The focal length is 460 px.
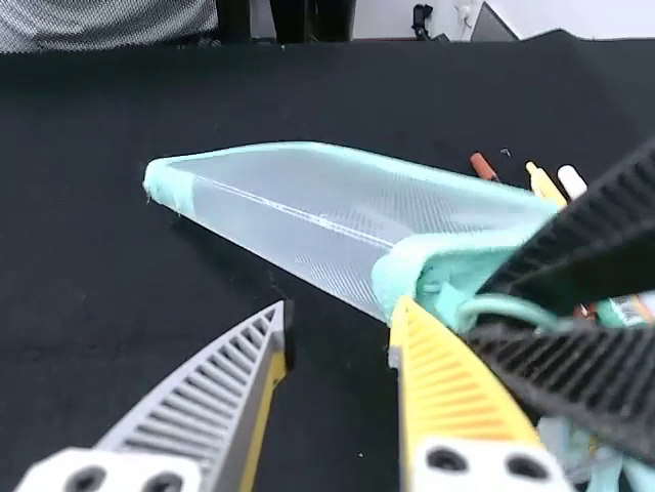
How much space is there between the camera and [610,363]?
0.078 m

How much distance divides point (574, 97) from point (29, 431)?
1.477 feet

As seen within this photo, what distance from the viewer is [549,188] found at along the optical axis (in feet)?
1.049

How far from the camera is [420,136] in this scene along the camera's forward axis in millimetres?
360

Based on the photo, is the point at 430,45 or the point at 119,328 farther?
the point at 430,45

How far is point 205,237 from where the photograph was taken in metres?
0.292

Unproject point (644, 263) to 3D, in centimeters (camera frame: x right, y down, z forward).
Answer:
(6.3, 0.5, 8.9)

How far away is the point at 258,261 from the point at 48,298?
118mm

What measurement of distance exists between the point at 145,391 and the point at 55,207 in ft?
0.472

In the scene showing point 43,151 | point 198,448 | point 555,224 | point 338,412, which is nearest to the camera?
point 198,448

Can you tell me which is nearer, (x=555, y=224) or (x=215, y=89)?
(x=555, y=224)

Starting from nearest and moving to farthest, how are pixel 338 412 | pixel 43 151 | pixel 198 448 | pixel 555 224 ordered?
pixel 198 448 < pixel 555 224 < pixel 338 412 < pixel 43 151

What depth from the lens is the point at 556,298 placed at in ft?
0.344

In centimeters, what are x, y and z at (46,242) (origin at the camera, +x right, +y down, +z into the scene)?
(-16.4, 0.2, 28.4)

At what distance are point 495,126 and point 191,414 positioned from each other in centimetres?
35.3

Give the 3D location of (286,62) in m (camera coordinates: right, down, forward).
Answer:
(-0.027, -0.157, 0.413)

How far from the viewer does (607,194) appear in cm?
9.8

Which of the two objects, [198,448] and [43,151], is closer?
[198,448]

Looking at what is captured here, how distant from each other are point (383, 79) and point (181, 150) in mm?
184

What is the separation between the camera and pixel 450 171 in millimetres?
337

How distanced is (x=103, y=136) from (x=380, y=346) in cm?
25.0

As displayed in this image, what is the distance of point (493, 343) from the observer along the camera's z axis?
0.103m

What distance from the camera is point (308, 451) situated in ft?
0.718
